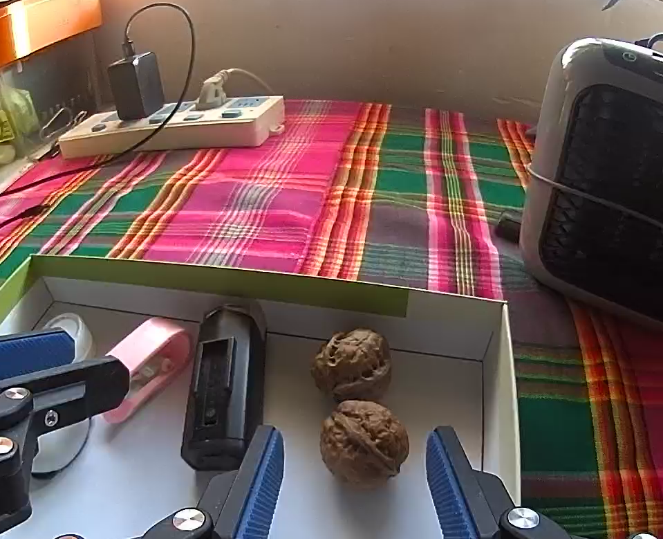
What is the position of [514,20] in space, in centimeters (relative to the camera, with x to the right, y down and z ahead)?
(20.0, -29.3, 39.5)

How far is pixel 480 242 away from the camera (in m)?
0.234

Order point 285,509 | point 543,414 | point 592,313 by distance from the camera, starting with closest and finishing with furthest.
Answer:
point 285,509, point 543,414, point 592,313

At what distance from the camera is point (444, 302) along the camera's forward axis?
154 mm

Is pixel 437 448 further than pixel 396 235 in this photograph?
No

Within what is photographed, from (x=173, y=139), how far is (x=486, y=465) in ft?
1.209

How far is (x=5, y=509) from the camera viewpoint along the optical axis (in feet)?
0.192

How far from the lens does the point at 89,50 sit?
503 millimetres

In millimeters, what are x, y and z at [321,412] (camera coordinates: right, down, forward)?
(-4, 53, 155)

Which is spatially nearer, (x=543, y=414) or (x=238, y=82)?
(x=543, y=414)

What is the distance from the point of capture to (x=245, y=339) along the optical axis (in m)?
0.158

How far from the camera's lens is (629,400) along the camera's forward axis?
0.149 m

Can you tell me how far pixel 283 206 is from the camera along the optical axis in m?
0.271

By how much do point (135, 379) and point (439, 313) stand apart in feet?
0.397

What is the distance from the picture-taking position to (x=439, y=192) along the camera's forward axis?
288 mm

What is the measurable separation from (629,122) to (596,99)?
0.017 metres

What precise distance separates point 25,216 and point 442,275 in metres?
0.341

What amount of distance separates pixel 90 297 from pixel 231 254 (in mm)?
82

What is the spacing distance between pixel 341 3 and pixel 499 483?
517 mm

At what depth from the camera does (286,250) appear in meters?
0.236

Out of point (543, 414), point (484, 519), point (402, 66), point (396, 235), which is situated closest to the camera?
point (484, 519)

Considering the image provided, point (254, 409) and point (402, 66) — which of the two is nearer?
point (254, 409)

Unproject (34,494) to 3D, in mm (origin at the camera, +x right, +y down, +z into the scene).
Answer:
(-124, 85, 124)
